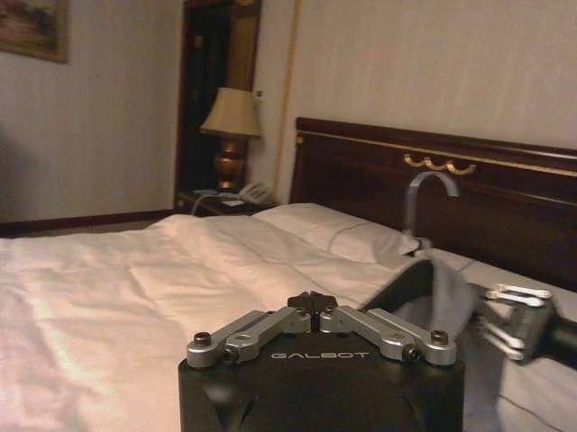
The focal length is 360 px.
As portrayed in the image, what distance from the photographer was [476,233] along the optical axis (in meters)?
1.65

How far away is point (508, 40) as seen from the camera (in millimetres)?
1528

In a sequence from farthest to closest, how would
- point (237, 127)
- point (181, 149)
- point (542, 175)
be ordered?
point (181, 149), point (237, 127), point (542, 175)

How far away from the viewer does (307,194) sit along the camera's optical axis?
2391 millimetres

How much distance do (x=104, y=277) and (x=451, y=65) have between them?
5.764 feet

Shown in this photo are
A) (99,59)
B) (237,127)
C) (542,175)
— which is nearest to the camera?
(542,175)

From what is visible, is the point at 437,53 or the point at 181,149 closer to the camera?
the point at 437,53

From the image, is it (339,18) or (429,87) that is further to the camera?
(339,18)

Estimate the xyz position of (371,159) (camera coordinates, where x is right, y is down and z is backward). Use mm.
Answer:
(458, -342, -1996)

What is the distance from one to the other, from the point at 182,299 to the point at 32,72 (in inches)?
108.76

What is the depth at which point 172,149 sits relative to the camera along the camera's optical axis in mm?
3730

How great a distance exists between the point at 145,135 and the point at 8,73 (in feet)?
3.67

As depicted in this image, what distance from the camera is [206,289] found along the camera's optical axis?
114.3 centimetres

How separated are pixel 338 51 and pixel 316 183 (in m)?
0.81

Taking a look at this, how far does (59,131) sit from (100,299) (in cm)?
261.8

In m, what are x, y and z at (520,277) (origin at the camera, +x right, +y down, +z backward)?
(0.928, 0.230, -1.419)

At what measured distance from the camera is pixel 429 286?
0.39m

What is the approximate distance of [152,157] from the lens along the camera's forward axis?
360.4cm

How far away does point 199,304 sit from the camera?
41.32 inches

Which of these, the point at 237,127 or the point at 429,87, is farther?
the point at 237,127

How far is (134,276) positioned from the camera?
1.18m

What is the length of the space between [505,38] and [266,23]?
1650 mm

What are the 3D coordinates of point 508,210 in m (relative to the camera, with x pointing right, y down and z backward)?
(0.951, -0.046, -1.540)
